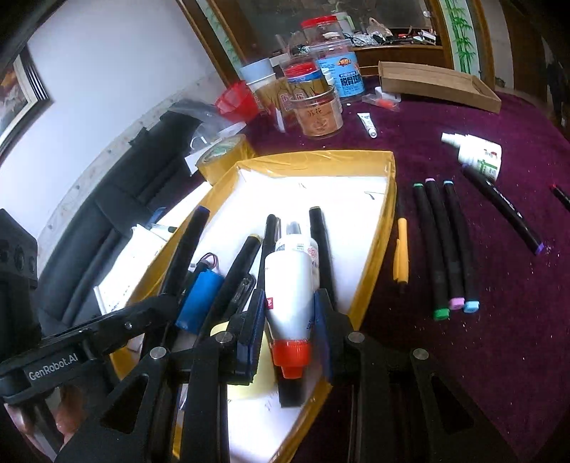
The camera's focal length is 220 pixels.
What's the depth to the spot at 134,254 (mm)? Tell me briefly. The camera sees the spot at 134,254 at a depth of 331 millimeters.
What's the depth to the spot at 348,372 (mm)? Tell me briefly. The camera sees the spot at 348,372 at a depth of 66 millimeters.
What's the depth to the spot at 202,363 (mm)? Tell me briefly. The camera sees the spot at 202,363 at a depth of 62 millimeters.
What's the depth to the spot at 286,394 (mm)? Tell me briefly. The camera sees the spot at 286,394 at a depth of 117 millimeters.
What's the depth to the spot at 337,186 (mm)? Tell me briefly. The camera sees the spot at 337,186 at a depth of 249 millimeters.
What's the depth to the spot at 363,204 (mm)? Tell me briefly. The camera sees the spot at 363,204 at a depth of 218 millimeters.
